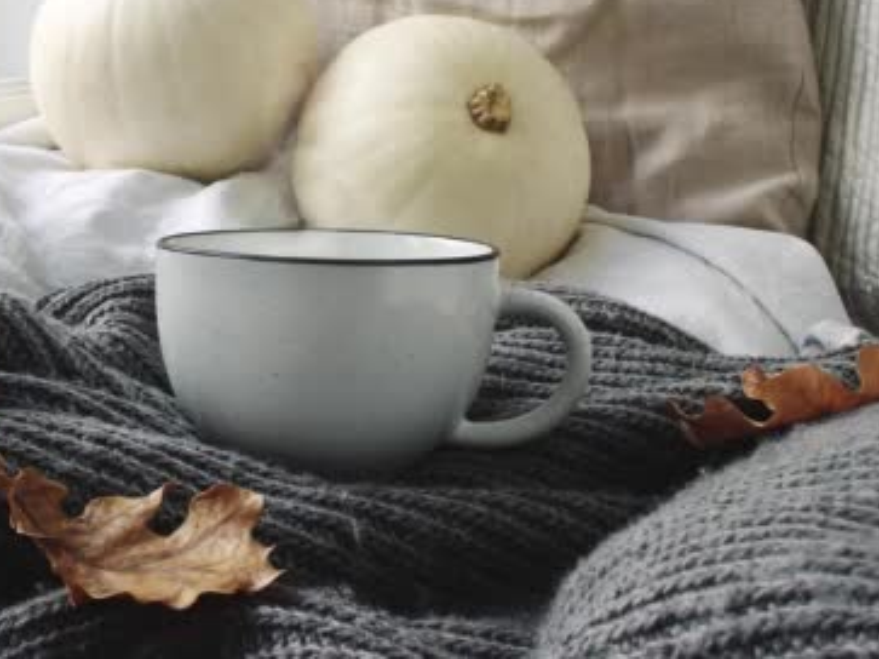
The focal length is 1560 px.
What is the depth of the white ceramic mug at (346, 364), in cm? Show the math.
Endpoints: (159, 348), (593, 348)
Actual size ≈ 16.3 cm
Apparent size = 593 - 159 = 434 px
Distance from the camera = focal length * actual size / apparent size = 1560 * 16.3 / 434 = 58.6 cm
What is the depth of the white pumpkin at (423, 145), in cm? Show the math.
Endpoints: (290, 162), (592, 160)
Actual size ≈ 18.1 cm
Apparent size = sqrt((592 - 290)^2 + (162 - 160)^2) = 302 px
Distance from the camera = focal length * actual size / apparent size = 1560 * 18.1 / 302 = 93.5 cm
